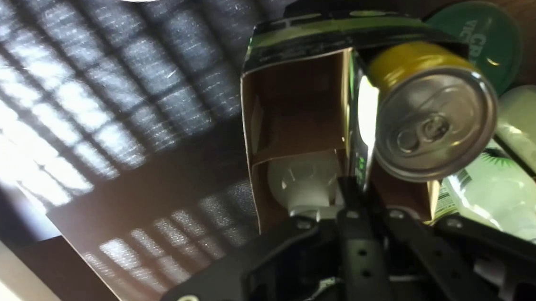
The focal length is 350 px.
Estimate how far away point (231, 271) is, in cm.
9.7
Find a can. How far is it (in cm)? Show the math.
Pixel: (435, 118)
Opposite edges: (377, 115), (495, 105)
Span in the image = sqrt((495 - 377)^2 + (115 - 105)^2) = 118 px
Real span ≈ 4.2 cm
Depth = focal length * real span / span in the image = 350 * 4.2 / 118 = 12.5 cm
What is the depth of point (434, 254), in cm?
9.7
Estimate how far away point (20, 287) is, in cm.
83.9
